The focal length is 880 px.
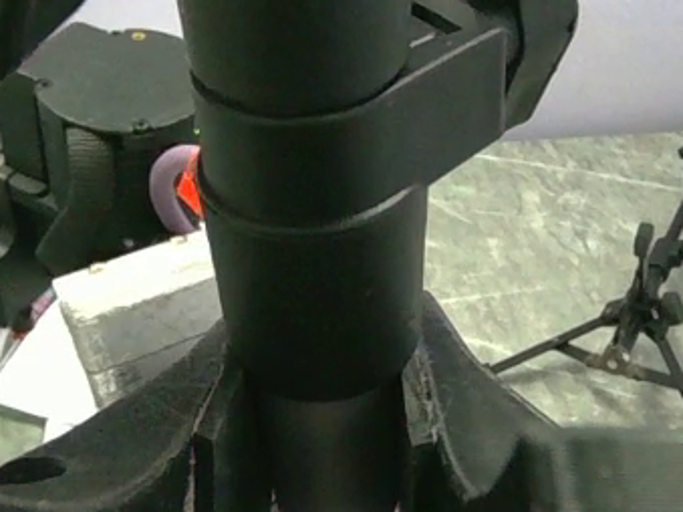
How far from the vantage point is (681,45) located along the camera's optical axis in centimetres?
76.6

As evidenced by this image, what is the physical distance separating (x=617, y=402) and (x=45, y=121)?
1.414 ft

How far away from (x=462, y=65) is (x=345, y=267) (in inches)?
1.17

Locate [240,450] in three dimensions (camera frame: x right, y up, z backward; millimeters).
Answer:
(-12, -22, -104)

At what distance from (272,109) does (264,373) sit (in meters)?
0.038

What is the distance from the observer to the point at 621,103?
80.4cm

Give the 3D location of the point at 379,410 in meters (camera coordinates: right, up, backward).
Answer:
(0.005, -0.020, -0.118)

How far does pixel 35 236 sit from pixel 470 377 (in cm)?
25.2

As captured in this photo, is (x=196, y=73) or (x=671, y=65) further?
(x=671, y=65)

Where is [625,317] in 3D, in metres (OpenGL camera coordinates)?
(0.184, -0.039, -0.561)

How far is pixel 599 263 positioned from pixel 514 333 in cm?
10.3

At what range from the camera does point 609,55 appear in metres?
0.768

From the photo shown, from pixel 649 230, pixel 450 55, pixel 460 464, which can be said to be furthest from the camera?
pixel 649 230

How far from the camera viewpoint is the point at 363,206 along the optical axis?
0.097 metres

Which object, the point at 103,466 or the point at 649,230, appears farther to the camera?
the point at 649,230

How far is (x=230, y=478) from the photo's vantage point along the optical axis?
9.7 cm

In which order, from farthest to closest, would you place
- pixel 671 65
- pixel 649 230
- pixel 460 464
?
pixel 671 65, pixel 649 230, pixel 460 464

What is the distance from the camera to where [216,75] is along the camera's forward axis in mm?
89

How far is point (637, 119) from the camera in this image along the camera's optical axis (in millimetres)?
818

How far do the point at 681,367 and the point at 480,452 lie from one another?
562 mm

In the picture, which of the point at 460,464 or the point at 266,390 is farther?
the point at 266,390

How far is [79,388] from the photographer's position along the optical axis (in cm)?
59.2

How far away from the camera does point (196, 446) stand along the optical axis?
0.279 feet
